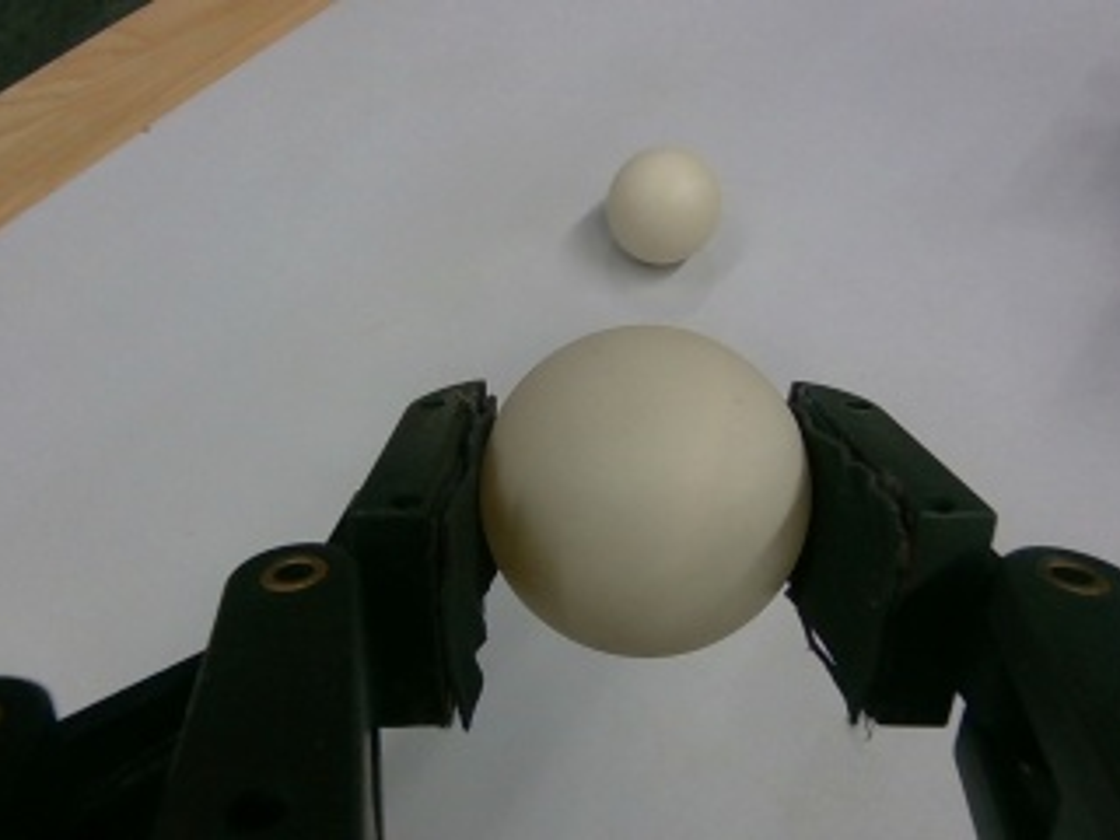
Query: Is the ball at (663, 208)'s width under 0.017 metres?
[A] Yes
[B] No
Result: [B]
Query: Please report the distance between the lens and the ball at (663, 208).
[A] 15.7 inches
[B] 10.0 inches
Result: [B]
